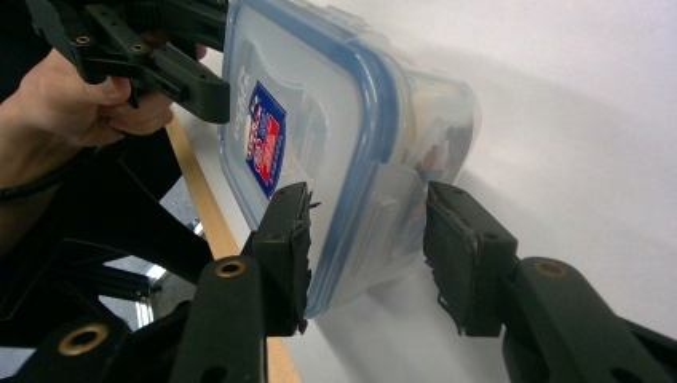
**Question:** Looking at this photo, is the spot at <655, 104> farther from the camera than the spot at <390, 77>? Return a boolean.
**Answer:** true

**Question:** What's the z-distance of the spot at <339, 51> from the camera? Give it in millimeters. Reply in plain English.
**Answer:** Estimated at 90 mm.

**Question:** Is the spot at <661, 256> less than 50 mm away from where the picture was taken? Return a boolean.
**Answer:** false

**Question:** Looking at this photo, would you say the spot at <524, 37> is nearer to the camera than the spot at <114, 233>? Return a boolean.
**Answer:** true

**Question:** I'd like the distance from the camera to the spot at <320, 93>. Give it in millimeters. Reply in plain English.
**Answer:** The spot at <320, 93> sits about 99 mm away.

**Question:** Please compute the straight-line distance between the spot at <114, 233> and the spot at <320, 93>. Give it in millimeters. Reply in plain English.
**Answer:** 419 mm

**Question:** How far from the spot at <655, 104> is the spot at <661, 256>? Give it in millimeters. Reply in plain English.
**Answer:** Roughly 55 mm in a straight line.

